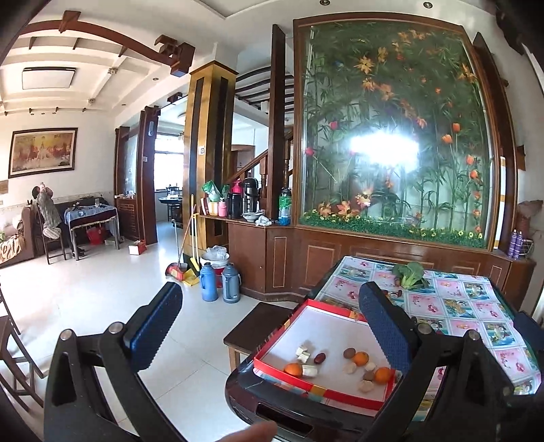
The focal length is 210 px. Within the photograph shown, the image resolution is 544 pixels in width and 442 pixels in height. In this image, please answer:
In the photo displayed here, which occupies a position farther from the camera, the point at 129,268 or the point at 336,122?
the point at 129,268

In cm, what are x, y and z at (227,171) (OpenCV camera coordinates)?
(-49.2, -61.7, 235.9)

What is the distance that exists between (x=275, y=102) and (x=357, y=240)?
1.399m

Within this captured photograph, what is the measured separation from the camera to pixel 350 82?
1.378 metres

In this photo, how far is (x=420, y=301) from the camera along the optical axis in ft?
1.757

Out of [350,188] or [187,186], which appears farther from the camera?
[187,186]

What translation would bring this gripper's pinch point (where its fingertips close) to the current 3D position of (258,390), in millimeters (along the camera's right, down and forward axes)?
(-18, 252, 146)

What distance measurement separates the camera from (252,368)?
1.076 ft

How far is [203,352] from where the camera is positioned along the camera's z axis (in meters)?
1.155

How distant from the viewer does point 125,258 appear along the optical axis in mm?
2528

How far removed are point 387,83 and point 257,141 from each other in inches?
173.91

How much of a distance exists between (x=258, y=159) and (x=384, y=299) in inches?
83.32

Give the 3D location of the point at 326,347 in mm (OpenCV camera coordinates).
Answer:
(123, 267, 385)

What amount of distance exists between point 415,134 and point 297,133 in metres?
1.006

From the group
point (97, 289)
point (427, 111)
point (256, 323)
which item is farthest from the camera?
point (97, 289)

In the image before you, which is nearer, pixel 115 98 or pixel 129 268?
pixel 129 268

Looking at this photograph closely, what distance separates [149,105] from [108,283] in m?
2.920

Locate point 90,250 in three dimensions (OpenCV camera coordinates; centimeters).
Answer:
(-311.5, 44.6, 262.5)

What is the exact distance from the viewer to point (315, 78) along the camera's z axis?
1.518 meters

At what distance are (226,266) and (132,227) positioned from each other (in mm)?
2610

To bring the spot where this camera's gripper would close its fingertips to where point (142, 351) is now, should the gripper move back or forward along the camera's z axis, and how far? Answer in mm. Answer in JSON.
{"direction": "back", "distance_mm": 70}

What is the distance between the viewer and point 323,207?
5.589 feet

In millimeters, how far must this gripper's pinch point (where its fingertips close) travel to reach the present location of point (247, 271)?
1832

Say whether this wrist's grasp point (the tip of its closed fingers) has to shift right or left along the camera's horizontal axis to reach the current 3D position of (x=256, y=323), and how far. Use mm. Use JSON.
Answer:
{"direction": "left", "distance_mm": 57}

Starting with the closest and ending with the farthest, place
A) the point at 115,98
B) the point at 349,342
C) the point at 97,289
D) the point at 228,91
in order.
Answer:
the point at 349,342, the point at 97,289, the point at 228,91, the point at 115,98

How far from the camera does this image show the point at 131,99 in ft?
9.447

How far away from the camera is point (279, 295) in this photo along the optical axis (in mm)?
1864
